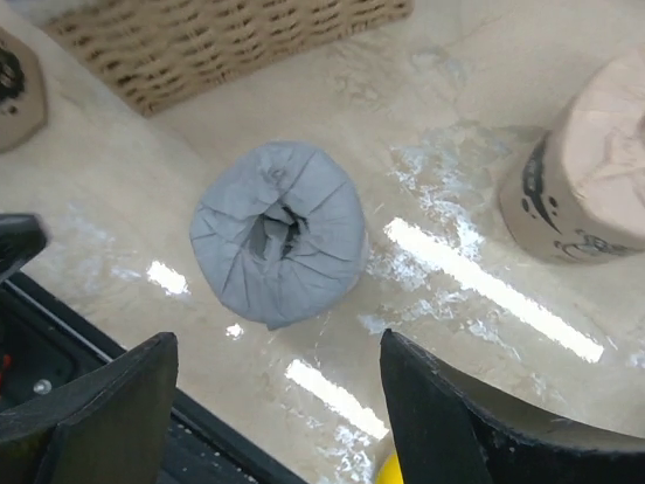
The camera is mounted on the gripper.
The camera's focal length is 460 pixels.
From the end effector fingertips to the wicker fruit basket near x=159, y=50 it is 272 millimetres.
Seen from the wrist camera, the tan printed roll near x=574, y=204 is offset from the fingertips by 160 millimetres to the right.
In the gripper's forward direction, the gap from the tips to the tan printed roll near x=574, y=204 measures 111 millimetres.
